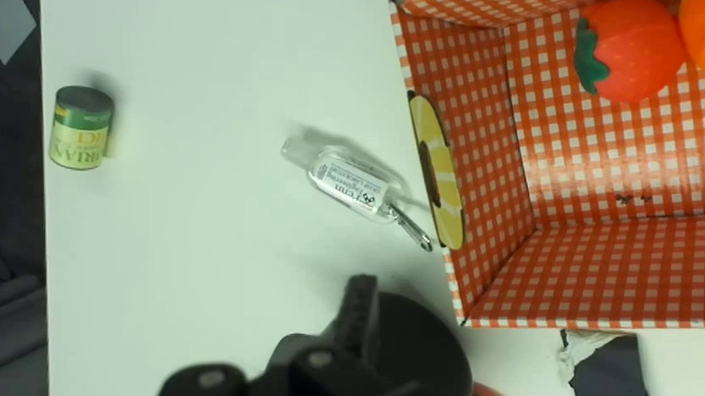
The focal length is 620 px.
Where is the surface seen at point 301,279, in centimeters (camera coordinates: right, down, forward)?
(-4.2, 6.9, 53.0)

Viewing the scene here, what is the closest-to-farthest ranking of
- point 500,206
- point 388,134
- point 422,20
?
point 422,20
point 500,206
point 388,134

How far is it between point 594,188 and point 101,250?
50.0 centimetres

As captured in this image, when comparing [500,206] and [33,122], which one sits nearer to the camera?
[500,206]

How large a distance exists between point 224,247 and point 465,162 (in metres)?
0.29

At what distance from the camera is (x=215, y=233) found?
569 millimetres

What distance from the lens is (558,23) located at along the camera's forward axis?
0.36 metres

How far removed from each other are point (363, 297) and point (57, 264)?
0.66 meters

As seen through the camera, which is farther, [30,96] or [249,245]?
[30,96]

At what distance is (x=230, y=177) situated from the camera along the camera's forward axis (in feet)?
1.77

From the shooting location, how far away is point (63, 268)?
2.325 ft

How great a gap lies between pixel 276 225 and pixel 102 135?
0.18m

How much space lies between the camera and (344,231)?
492mm

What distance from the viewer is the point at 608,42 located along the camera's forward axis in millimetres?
301

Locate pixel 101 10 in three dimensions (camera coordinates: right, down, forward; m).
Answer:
(-0.214, -0.161, 0.568)

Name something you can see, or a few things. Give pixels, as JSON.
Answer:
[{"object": "small clear bottle", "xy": [353, 180]}]

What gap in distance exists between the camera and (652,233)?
343 mm

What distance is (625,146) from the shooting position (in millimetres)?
355
